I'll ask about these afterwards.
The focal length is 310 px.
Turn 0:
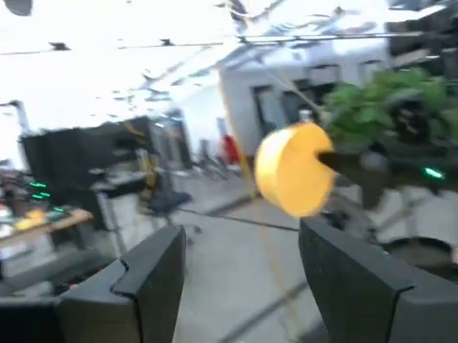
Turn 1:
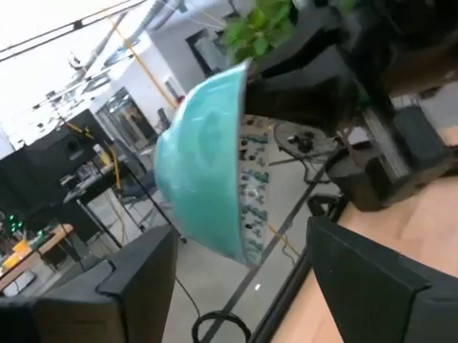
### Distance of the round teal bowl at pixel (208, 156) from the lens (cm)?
14

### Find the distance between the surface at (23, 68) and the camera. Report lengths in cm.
325

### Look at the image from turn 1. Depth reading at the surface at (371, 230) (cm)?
54

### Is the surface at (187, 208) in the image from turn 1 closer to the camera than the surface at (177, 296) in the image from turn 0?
no

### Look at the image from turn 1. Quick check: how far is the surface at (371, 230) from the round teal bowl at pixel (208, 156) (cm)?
49

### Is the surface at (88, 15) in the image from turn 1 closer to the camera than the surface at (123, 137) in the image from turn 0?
no

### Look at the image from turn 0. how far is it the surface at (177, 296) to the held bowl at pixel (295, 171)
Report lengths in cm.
36

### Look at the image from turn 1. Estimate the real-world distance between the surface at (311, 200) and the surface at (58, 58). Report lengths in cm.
399

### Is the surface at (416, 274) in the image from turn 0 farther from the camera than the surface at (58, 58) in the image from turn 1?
no

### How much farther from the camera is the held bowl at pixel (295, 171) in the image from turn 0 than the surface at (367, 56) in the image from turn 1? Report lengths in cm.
24

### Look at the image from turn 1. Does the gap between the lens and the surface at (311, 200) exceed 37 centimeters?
yes

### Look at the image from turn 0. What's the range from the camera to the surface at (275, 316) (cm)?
198

